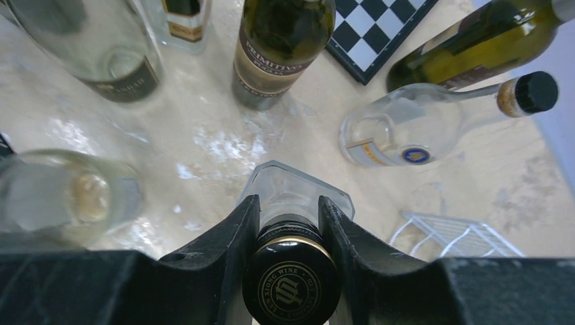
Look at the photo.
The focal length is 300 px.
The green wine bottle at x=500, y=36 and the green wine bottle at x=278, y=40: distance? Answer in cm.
I get 22 centimetres.
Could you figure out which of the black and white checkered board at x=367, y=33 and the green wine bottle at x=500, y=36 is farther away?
The black and white checkered board.
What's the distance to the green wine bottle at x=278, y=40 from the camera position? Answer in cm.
Roughly 22 centimetres.
